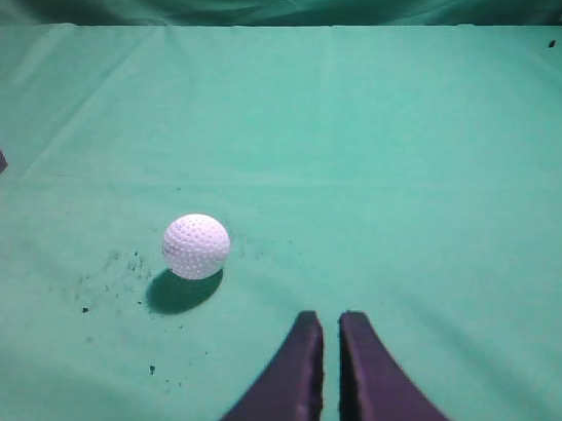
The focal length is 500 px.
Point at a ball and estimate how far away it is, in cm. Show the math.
Pixel: (196, 246)
Edges: (162, 246), (230, 246)
Size in pixels = 230 − 162 = 68 px
True size ≈ 3.9 cm
Depth = focal length × true size / size in pixels = 500 × 3.9 / 68 = 28.7 cm
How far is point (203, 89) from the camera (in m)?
0.54
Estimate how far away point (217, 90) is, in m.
0.53
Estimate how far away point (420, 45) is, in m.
0.62
